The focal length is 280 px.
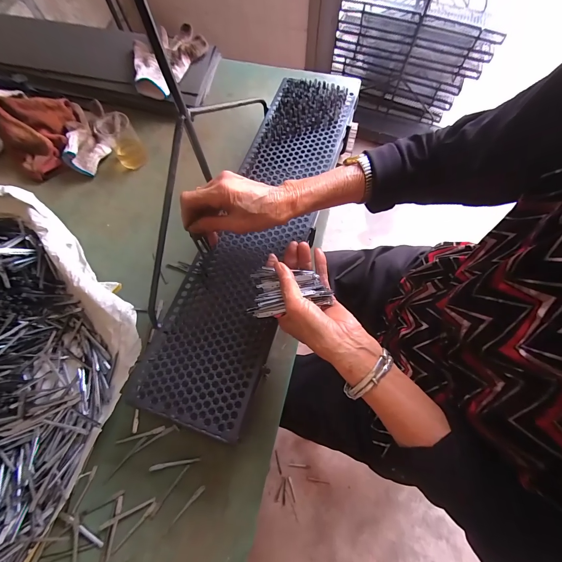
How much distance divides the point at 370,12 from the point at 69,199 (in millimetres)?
1347

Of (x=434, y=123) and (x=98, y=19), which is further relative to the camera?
(x=434, y=123)

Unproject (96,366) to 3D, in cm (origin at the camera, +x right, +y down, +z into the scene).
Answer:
(-26.6, 12.3, 40.4)

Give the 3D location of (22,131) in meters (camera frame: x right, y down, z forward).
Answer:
(-0.490, -0.282, 0.531)

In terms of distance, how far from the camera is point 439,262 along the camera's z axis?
41.7cm

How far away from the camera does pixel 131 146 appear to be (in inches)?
21.33

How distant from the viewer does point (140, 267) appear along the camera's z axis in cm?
48.7

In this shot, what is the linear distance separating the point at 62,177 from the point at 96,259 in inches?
8.34

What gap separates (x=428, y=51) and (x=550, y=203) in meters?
1.248

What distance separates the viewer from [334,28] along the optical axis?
4.131ft

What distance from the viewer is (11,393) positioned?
0.391 metres

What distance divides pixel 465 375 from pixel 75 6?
1.622 meters

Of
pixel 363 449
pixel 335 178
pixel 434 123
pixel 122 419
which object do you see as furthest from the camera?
pixel 434 123

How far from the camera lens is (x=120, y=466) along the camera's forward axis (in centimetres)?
37.4

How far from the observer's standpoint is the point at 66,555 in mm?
343

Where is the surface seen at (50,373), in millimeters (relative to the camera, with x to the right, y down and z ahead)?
(-342, 138, 416)

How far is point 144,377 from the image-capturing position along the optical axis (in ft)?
1.149

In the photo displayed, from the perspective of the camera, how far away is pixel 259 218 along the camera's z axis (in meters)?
0.332

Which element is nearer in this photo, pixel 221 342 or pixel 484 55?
pixel 221 342

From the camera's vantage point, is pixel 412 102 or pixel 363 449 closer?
pixel 363 449

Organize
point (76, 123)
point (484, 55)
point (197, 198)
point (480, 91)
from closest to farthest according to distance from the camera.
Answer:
1. point (197, 198)
2. point (76, 123)
3. point (484, 55)
4. point (480, 91)

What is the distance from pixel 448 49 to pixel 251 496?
1534 mm

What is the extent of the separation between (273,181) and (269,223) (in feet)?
0.447
